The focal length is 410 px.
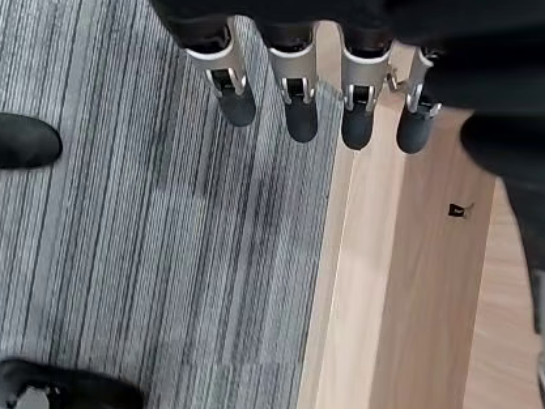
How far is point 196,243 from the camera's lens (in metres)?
0.633

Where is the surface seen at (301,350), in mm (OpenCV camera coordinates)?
(50, 252, 687)

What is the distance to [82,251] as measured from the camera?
586 millimetres

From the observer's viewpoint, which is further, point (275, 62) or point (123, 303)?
point (123, 303)

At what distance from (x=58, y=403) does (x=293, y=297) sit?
1.145 feet

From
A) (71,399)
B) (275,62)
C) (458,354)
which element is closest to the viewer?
(275,62)

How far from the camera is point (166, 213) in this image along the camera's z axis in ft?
2.032

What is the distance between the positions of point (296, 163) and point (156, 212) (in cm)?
23.2

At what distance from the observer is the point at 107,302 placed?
59.2cm

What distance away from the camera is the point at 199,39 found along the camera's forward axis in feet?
0.396

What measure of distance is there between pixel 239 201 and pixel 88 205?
204mm

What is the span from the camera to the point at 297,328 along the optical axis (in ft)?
2.252

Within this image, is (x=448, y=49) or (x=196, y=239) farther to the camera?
(x=196, y=239)

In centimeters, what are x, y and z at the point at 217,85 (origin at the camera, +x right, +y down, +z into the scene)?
(-1.9, -4.2, 15.4)

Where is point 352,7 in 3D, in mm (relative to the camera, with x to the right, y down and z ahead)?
(14, -34, 72)

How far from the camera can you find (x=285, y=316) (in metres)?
0.679

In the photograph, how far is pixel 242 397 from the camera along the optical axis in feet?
2.130

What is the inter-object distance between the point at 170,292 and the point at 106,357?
0.118 meters

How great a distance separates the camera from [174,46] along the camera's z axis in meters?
0.632

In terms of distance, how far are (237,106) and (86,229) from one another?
19.15 inches

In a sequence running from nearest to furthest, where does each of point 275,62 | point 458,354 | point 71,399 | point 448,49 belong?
point 448,49 < point 275,62 < point 71,399 < point 458,354

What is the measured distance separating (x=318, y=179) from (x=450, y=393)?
46.2 centimetres

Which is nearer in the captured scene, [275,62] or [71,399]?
[275,62]
